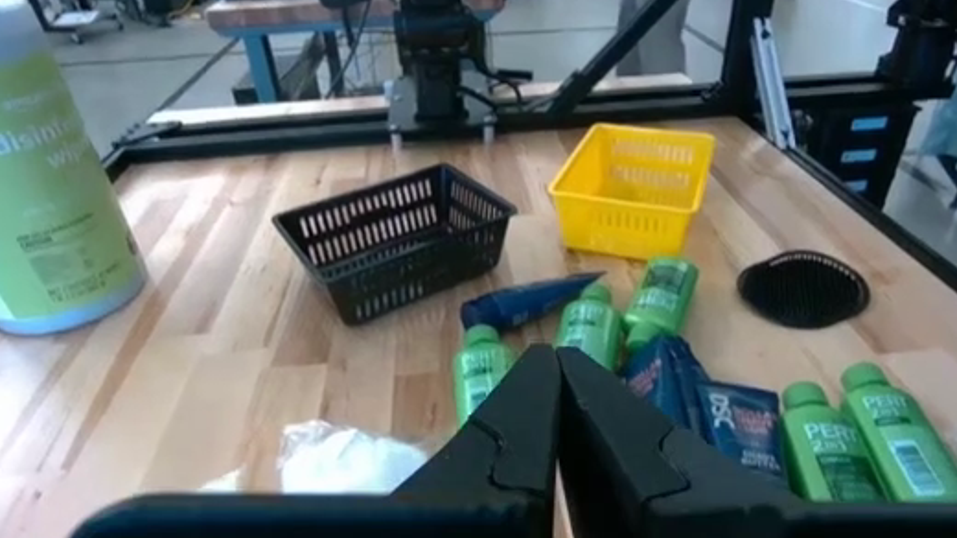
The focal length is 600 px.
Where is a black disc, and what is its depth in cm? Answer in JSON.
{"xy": [805, 292], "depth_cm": 42.7}
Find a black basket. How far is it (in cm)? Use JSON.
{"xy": [346, 236], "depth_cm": 48.5}
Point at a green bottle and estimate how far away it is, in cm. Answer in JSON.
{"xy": [919, 476], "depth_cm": 27.4}
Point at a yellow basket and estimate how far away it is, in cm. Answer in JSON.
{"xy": [630, 183], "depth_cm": 57.3}
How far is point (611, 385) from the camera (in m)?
0.086
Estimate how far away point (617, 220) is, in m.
0.458
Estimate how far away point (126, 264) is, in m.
0.453
